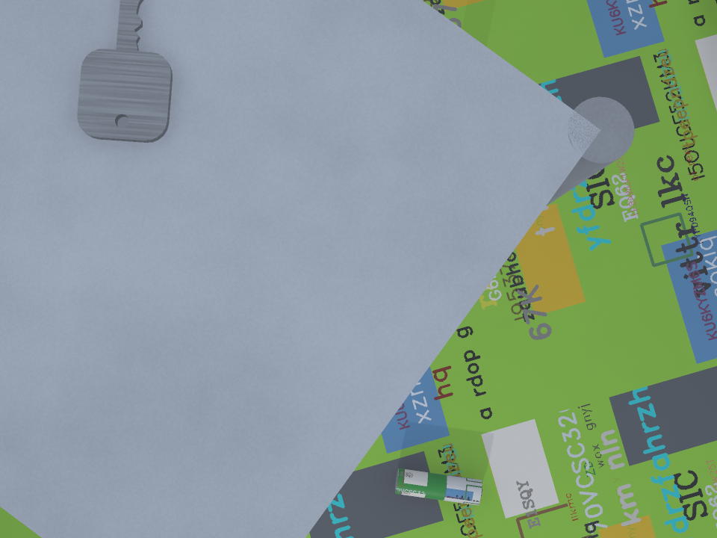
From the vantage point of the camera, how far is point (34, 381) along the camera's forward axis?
316 mm

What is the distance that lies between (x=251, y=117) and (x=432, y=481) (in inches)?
24.53

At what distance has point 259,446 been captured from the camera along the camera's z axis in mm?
316

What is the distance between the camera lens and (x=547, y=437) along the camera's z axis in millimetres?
923

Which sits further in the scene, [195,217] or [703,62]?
[703,62]

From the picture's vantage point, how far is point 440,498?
901mm

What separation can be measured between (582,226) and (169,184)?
0.66m

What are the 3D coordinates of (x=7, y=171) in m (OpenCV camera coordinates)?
(-0.103, -0.029, 0.320)

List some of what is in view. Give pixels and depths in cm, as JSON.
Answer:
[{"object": "battery", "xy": [438, 486], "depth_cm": 89.7}]

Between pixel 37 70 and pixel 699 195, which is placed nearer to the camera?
pixel 37 70

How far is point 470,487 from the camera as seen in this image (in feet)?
2.95

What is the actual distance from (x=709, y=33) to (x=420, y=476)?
456mm

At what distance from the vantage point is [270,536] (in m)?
0.31

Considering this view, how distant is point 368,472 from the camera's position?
3.011 feet

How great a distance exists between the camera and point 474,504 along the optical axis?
90.5 cm

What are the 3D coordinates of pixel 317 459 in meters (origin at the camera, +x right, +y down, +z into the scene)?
(-0.012, 0.055, 0.316)

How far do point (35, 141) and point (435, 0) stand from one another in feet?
2.21
